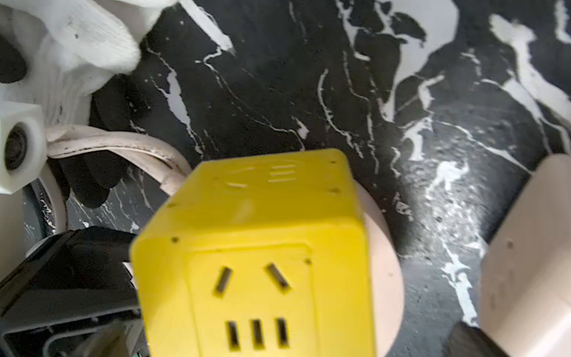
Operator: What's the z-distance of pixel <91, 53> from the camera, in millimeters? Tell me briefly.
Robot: Pixel <91, 53> is at a depth of 177 mm.
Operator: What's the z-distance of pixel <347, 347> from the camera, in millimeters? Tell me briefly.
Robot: Pixel <347, 347> is at a depth of 103 mm.
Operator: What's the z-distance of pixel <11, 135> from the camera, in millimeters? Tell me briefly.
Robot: Pixel <11, 135> is at a depth of 156 mm.
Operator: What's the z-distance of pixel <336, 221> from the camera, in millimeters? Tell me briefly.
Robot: Pixel <336, 221> is at a depth of 94 mm.
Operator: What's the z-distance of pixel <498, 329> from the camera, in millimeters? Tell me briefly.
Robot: Pixel <498, 329> is at a depth of 127 mm.
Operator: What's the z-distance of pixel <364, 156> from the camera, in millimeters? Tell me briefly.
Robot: Pixel <364, 156> is at a depth of 172 mm.
